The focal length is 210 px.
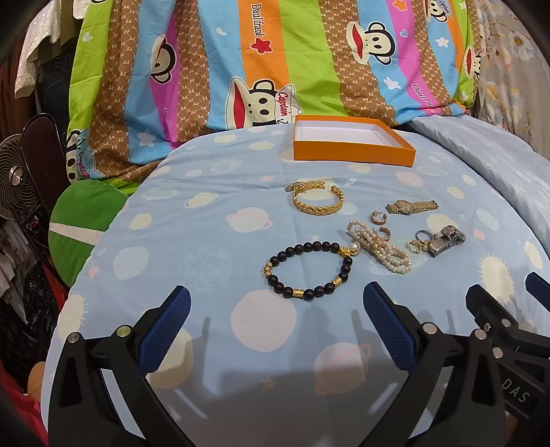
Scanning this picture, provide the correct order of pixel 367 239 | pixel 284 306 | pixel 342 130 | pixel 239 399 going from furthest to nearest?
pixel 342 130
pixel 367 239
pixel 284 306
pixel 239 399

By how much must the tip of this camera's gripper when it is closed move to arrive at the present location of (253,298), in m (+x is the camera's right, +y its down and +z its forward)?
(-0.016, 0.022, 0.022)

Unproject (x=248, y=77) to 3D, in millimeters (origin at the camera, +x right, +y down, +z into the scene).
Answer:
(-74, -411, 492)

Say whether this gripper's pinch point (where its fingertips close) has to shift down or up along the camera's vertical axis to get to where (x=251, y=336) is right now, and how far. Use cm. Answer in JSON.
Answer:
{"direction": "down", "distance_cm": 4.2}

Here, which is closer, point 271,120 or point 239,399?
point 239,399

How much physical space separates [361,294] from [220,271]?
11.6 centimetres

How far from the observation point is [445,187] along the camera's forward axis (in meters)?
0.24

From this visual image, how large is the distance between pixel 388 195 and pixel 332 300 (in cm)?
16.2

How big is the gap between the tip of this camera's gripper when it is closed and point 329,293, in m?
0.05

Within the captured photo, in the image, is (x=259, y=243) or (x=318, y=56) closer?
(x=259, y=243)

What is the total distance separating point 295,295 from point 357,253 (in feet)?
0.22

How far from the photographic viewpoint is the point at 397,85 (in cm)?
50.9

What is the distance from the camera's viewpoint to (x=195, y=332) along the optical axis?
0.432 ft

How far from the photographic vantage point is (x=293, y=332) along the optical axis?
0.423 ft

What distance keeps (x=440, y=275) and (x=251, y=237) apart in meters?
0.18

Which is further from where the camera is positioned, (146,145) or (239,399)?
(146,145)

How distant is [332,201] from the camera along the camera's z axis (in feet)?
0.77

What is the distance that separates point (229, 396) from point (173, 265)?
0.420 feet

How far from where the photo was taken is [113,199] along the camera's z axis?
41.1cm

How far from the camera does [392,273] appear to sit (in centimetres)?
15.4

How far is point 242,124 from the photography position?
0.54m

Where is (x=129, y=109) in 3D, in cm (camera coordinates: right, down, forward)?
(-40.3, -31.6, 42.1)

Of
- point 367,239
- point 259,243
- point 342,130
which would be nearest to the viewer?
point 367,239

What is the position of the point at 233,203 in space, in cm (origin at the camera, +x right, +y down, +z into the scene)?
(-4.9, -2.4, 24.8)

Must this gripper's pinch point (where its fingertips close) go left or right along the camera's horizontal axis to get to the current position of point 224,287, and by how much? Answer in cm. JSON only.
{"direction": "left", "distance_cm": 4.0}

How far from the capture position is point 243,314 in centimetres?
14.2

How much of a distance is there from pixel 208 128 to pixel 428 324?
2.028 ft
